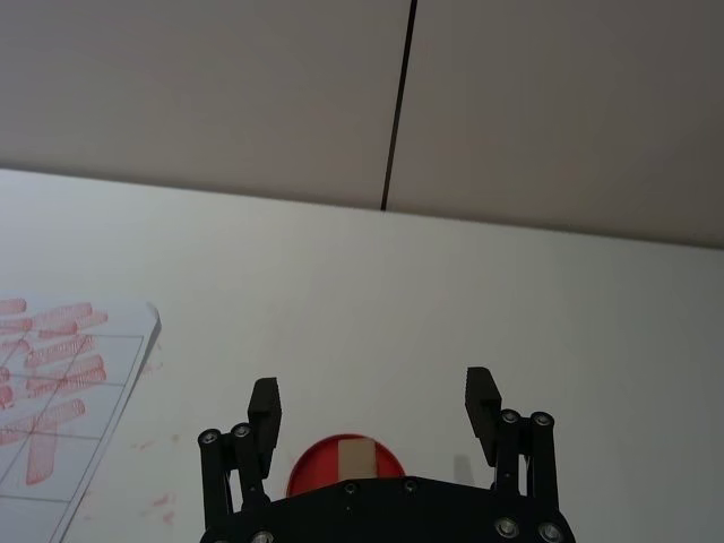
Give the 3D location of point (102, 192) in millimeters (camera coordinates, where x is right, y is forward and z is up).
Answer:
(-235, 395, 71)

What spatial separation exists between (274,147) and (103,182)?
0.531 feet

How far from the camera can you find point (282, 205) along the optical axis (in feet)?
1.363

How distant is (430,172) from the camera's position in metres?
0.410

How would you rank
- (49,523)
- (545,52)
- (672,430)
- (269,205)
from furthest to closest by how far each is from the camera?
(269,205)
(545,52)
(672,430)
(49,523)

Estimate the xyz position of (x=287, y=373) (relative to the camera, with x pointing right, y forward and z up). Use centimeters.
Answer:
(-5.1, 29.8, -6.9)

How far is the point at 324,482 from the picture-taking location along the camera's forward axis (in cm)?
23.8

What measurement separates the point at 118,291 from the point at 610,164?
1.380 feet

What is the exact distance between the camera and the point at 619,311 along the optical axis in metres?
0.367

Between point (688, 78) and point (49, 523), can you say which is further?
point (688, 78)

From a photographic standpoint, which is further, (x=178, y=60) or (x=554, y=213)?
(x=554, y=213)

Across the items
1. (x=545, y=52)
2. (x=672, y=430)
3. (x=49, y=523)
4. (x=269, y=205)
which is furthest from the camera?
(x=269, y=205)

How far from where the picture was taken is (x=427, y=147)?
39.5 centimetres

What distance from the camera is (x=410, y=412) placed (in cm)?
28.8

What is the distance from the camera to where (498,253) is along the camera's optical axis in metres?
0.403

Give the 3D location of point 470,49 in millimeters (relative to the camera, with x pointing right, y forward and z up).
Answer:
(82, 341, 172)

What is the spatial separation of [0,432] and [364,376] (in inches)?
8.52

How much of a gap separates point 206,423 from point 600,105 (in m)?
0.381

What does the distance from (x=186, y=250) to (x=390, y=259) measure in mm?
169

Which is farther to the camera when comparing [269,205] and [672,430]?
[269,205]

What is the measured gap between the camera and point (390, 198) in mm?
428

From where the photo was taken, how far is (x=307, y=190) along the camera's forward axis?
1.409 ft

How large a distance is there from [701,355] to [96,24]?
0.542 m
